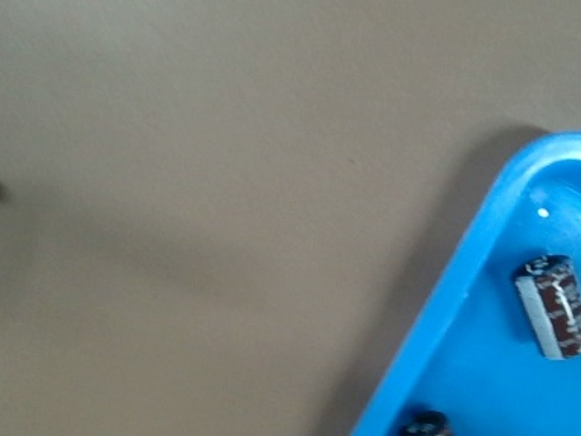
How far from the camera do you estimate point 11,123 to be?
1.039 feet

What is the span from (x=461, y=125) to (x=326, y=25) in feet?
0.273

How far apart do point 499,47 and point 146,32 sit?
0.174 m

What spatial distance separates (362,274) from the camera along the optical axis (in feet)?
1.022

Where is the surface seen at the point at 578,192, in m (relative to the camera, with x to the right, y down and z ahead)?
(0.147, -0.013, 0.293)

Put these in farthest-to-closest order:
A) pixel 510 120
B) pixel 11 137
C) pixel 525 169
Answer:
pixel 11 137, pixel 510 120, pixel 525 169

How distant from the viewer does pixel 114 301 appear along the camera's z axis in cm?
32.6

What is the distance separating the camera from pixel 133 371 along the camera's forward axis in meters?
0.331

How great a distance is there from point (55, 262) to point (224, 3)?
0.530 ft

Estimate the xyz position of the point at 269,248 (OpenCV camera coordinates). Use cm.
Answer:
(-1.1, 1.6, 31.4)

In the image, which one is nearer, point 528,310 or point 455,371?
point 528,310

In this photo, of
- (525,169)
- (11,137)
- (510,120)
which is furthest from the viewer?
(11,137)

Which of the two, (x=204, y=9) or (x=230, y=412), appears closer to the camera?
(x=204, y=9)

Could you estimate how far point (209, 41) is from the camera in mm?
302

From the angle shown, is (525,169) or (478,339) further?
(478,339)

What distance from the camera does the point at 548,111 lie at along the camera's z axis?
0.292 meters

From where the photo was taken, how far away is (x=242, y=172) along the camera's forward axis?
1.016 ft

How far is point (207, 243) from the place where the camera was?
0.317m

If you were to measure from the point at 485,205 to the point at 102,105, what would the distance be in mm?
197

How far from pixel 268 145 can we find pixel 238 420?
0.509 feet

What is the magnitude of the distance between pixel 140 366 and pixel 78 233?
3.19 inches

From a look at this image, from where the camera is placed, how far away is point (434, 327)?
27.9 centimetres

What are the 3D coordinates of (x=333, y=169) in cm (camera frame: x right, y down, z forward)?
(2.2, -2.5, 30.5)
